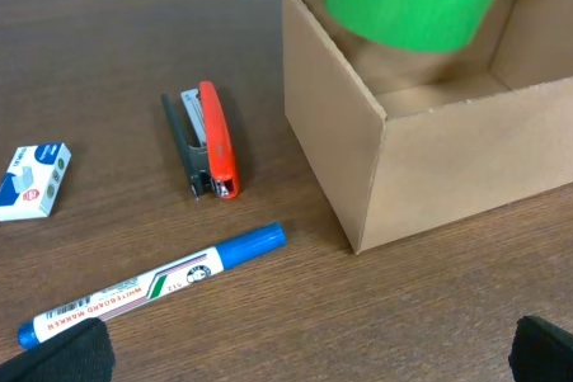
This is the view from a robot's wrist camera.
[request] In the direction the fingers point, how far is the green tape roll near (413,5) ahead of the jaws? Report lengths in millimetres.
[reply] 133
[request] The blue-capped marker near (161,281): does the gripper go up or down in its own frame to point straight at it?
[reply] down
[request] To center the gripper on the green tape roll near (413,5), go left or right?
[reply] right
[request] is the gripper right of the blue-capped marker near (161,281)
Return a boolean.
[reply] true
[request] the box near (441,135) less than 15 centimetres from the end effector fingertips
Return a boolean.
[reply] true
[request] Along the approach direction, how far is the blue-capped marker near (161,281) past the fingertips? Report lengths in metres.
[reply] 0.101
